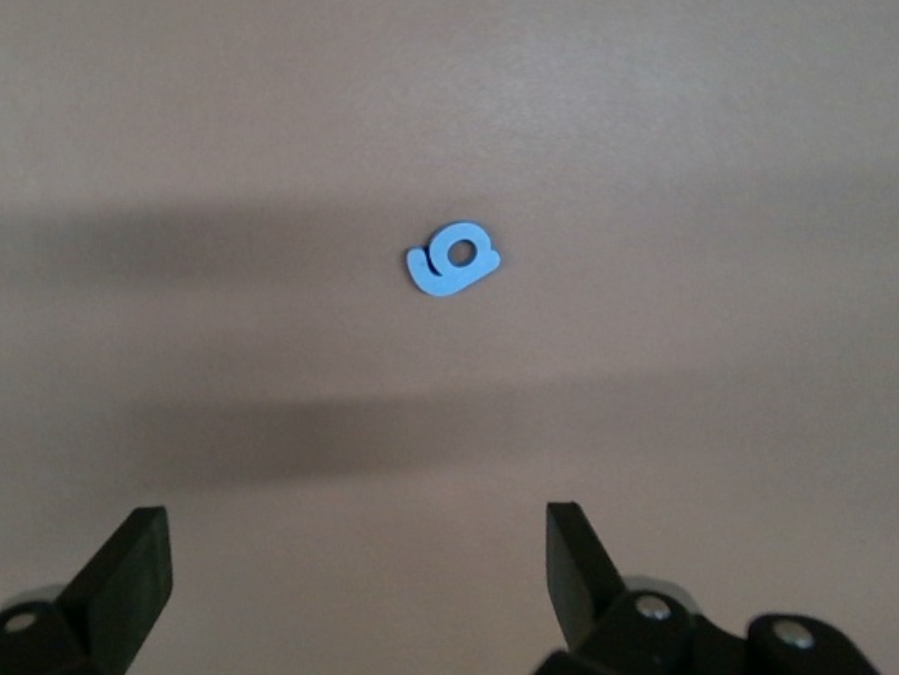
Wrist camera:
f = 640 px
How far left or right should I steer the arm to line up with the curled blue letter at (437, 277)?
a. 1 inch left b. 1 inch right
-> b
The curled blue letter at (437, 277): how far above or below the gripper axis, as the wrist camera sees it?
a. 2 inches down b. 2 inches up
-> b
How far does the TCP still need to travel forward to reach the level of the curled blue letter at (437, 277)?
a. 4 inches b. 6 inches
-> a
